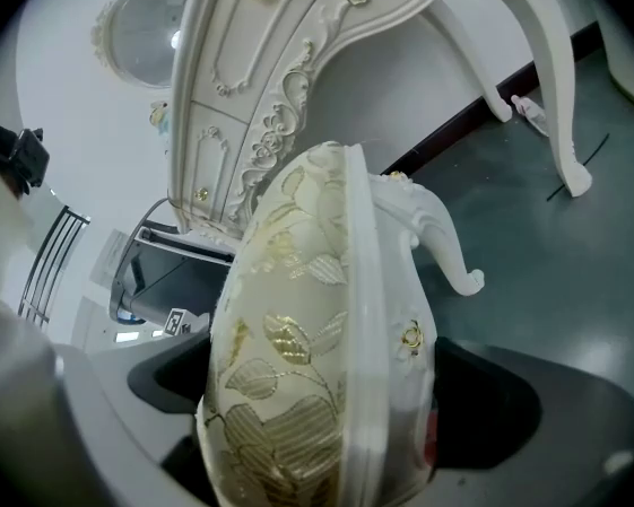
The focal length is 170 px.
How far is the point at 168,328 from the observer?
272 millimetres

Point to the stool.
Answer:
(294, 358)

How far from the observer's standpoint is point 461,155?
618 millimetres

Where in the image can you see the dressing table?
[259,77]

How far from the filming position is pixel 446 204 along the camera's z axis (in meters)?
0.611

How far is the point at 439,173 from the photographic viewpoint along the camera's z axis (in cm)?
71.5
